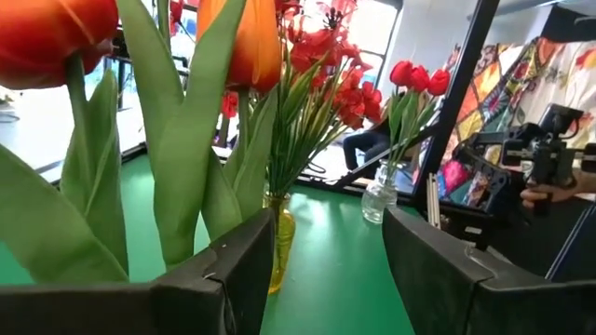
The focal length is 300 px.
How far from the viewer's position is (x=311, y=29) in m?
0.283

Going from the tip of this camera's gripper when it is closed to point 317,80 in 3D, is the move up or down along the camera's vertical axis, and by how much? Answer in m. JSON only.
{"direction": "up", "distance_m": 0.113}

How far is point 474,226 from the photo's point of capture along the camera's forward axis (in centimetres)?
82.4

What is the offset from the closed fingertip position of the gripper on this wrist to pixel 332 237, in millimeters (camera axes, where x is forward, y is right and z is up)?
(456, 50, -108)

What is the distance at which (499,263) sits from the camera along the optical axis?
0.066m

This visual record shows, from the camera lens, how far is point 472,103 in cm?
305.2

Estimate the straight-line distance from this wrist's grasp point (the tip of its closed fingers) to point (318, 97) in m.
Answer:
0.246

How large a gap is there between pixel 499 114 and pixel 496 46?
722mm

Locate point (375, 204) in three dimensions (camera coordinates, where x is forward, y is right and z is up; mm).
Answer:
(658, 163, -74)

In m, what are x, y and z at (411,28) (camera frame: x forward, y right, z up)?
(4.728, 1.738, 2.242)

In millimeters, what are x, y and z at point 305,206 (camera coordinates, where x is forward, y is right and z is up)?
(671, 11, -80)

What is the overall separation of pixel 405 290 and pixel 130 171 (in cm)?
67.3

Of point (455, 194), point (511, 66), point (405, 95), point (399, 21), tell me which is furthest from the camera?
point (399, 21)

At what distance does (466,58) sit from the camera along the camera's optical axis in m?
0.696

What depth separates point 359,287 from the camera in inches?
17.44

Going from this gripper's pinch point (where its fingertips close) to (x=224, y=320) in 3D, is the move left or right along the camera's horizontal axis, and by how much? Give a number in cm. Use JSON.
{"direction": "left", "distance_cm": 2.5}

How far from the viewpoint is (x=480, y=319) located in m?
0.056

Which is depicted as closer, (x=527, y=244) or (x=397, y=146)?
(x=397, y=146)

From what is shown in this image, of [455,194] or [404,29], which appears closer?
[455,194]

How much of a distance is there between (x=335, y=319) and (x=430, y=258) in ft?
1.119

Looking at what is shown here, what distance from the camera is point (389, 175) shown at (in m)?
0.653

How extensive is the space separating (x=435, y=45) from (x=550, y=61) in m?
2.692

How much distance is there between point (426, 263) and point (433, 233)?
0.034 ft

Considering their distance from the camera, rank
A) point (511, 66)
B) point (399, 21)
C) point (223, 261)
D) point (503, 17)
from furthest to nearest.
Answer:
point (399, 21), point (503, 17), point (511, 66), point (223, 261)

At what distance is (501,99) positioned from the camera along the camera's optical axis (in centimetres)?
268.3

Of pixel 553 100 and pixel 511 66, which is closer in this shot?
pixel 553 100

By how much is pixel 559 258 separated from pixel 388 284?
242.0cm
